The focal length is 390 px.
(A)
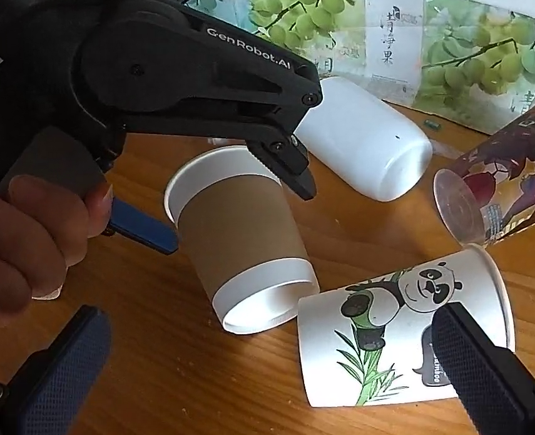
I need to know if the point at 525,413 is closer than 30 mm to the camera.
no
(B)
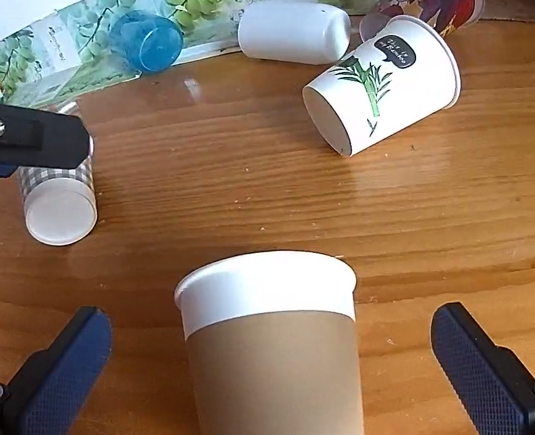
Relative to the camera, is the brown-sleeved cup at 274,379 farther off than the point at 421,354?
no
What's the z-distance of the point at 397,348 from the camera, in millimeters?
160
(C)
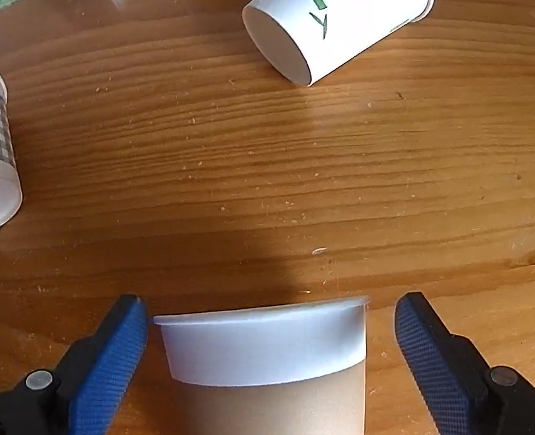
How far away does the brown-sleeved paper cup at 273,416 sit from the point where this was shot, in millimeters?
91
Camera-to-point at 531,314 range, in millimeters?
147
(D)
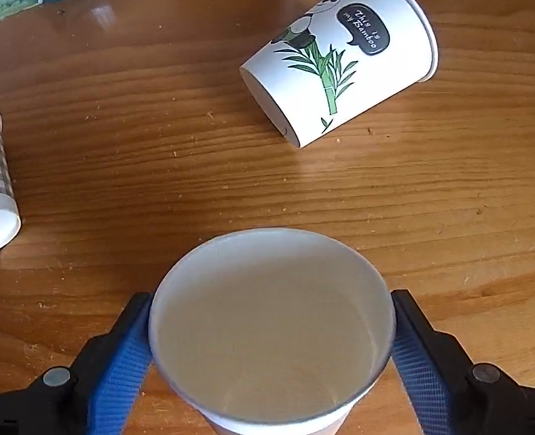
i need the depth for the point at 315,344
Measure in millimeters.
96
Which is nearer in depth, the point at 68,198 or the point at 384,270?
point at 384,270
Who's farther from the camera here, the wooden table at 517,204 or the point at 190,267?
wooden table at 517,204
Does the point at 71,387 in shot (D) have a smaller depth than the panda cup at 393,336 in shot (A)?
yes
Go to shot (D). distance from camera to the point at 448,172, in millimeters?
198
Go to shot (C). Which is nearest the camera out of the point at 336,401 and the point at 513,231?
point at 336,401
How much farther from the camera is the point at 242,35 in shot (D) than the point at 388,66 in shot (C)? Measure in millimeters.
40
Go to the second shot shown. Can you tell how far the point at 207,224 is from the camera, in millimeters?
237
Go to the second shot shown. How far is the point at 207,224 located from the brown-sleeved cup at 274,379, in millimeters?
143
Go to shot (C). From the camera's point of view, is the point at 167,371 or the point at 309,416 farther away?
point at 167,371
